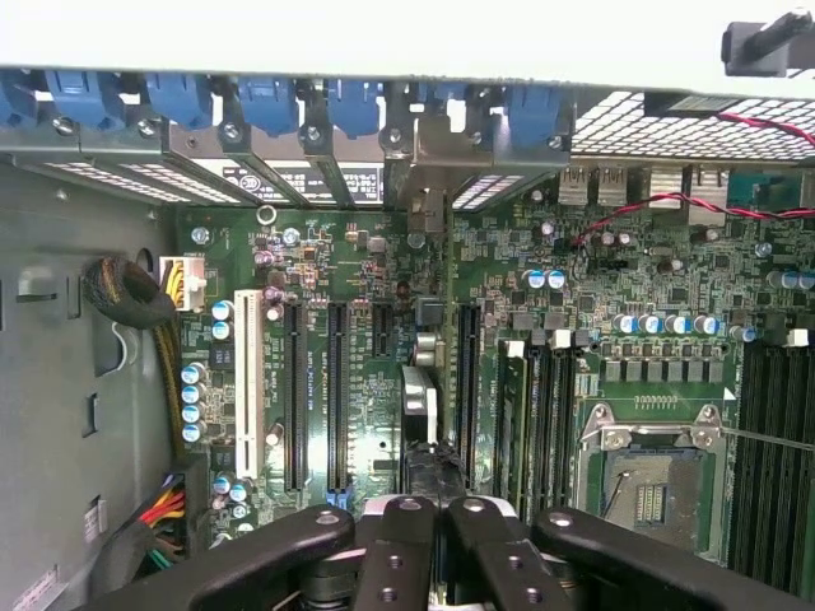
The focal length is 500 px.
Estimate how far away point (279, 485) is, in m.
0.24
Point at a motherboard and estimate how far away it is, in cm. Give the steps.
Location: (583, 355)
Endpoints: (182, 347), (744, 376)
Size in pixels = sqrt((744 - 182)^2 + (376 - 347)^2) = 563 px
Actual size ≈ 27.5 cm
Distance from the camera = focal length * actual size / size in pixels = 500 * 27.5 / 563 = 24.4 cm
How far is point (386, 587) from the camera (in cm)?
7.8
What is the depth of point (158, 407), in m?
0.23
